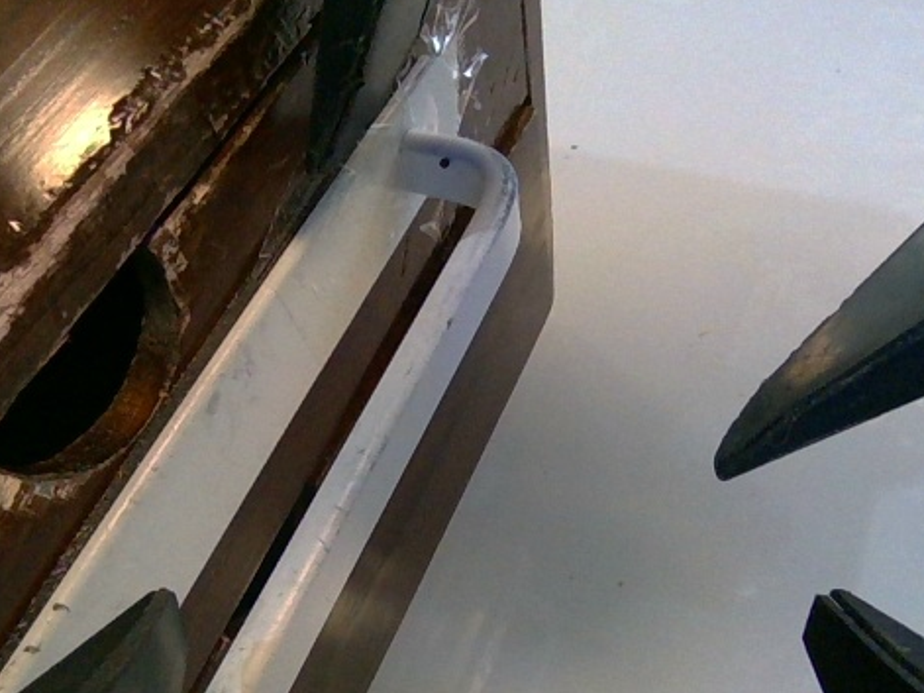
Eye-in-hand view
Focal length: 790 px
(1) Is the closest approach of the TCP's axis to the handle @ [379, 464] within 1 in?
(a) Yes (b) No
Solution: a
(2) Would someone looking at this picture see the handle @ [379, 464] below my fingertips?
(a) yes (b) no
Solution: b
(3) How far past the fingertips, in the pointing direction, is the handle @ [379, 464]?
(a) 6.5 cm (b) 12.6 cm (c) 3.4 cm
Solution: c
